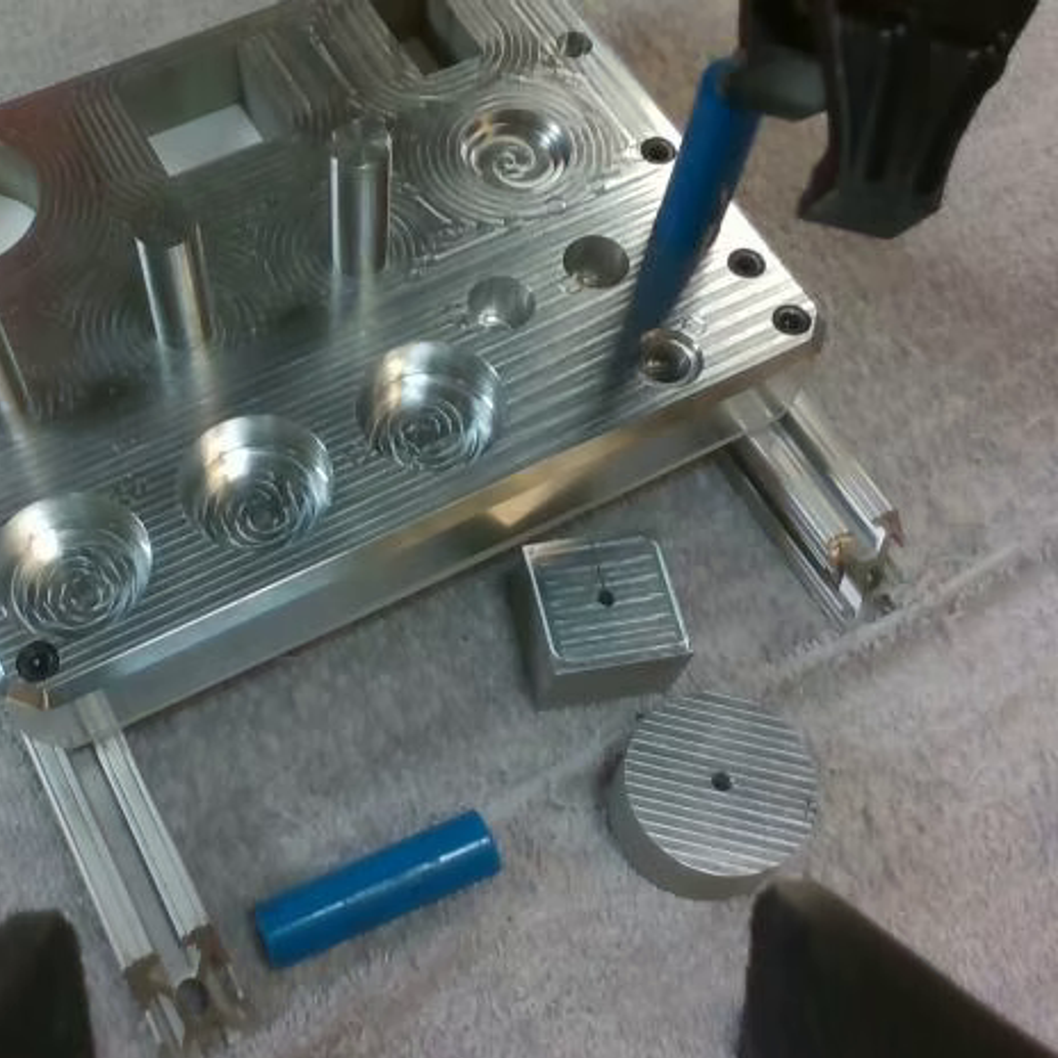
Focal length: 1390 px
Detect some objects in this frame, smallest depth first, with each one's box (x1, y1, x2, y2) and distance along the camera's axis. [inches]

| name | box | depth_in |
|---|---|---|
| silver metal peg | [135, 203, 214, 349] | 13.5 |
| silver metal peg | [331, 119, 392, 278] | 14.0 |
| round metal block | [609, 693, 819, 898] | 14.1 |
| square metal block | [513, 536, 691, 709] | 14.8 |

